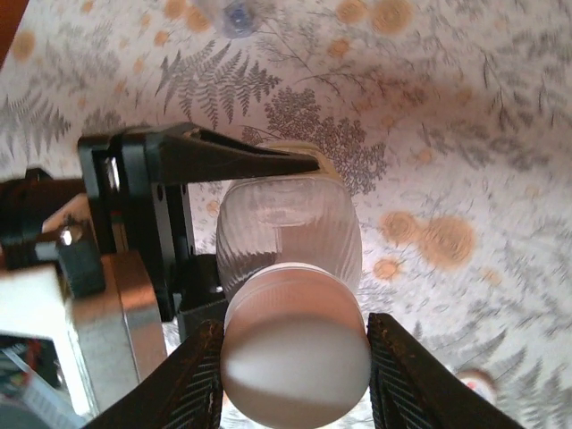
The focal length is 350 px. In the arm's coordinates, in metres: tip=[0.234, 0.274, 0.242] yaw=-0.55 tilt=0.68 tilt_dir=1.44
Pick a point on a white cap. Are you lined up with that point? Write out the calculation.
White cap: pixel (295, 349)
Going straight down, the gripper lands at: (294, 334)
Error right in the image ~ 0.002 m
Error up in the image ~ -0.002 m
Image right, in the arm's axes = (cos(yaw), sin(yaw)) = (cos(-0.55), sin(-0.55)) = (0.853, -0.523)
Image up, in the arm's axes = (-sin(yaw), cos(yaw)) = (0.523, 0.853)
Move = error right * image right + error up * image up = 0.002 * (0.853, -0.523) + (-0.002) * (0.523, 0.853) = (0.001, -0.003) m
Goal = tip + move = (0.234, 0.274) + (0.001, -0.003) = (0.235, 0.271) m
Length of the move = sqrt(0.001**2 + (-0.003)**2) = 0.003 m
Lined up (within 0.02 m)? 0.003 < 0.02, so yes
